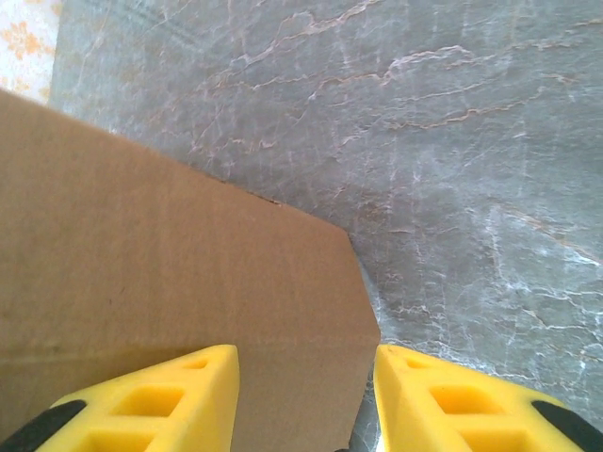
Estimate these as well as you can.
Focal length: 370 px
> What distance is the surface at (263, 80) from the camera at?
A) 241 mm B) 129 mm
A
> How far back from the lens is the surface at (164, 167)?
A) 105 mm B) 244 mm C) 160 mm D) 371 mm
A
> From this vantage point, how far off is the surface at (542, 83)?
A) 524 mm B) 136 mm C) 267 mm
B
